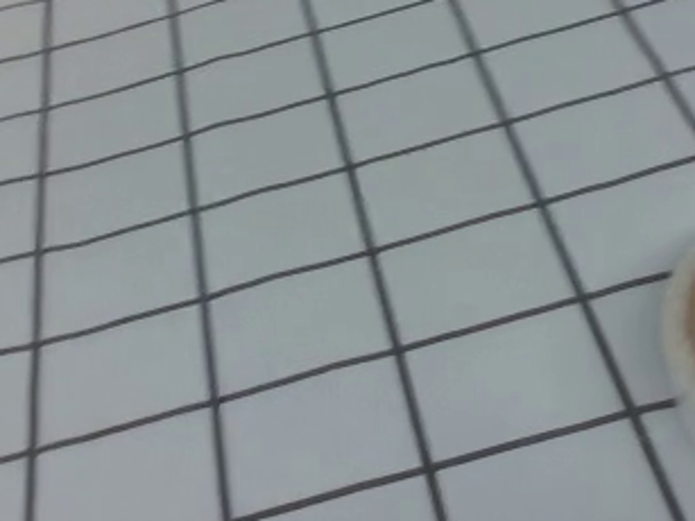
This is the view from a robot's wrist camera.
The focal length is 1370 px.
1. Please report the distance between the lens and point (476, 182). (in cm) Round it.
37 cm.
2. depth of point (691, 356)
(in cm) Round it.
29 cm.
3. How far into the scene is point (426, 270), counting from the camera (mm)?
352 mm.
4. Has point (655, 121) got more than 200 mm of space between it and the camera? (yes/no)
Yes.
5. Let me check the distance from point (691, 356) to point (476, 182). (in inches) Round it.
4 in.
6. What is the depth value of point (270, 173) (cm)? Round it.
40 cm.
